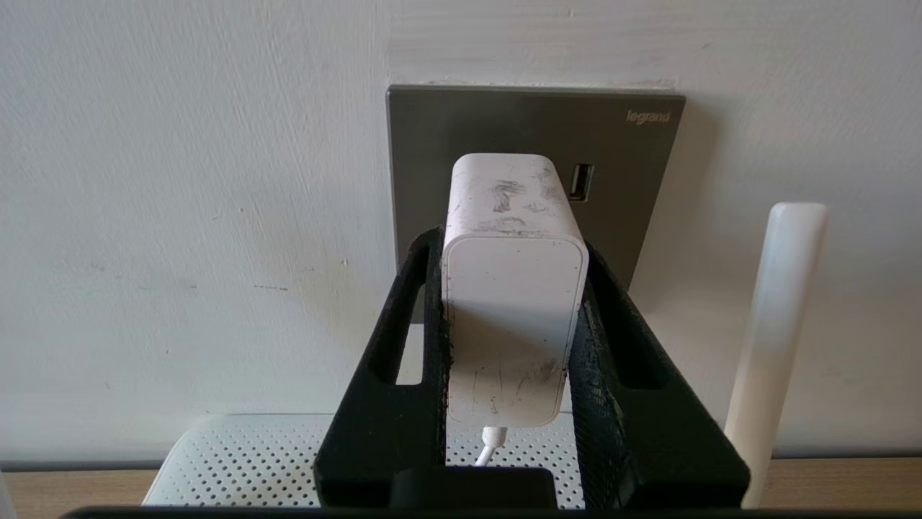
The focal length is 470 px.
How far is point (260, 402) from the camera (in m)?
0.226
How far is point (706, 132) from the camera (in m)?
0.157
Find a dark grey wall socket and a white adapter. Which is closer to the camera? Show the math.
Dark grey wall socket: at (603, 132), depth ≈ 14.7 cm
White adapter: at (513, 251), depth ≈ 9.7 cm
Depths: 9.7 < 14.7
Closer: white adapter
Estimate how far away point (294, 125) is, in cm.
14.9
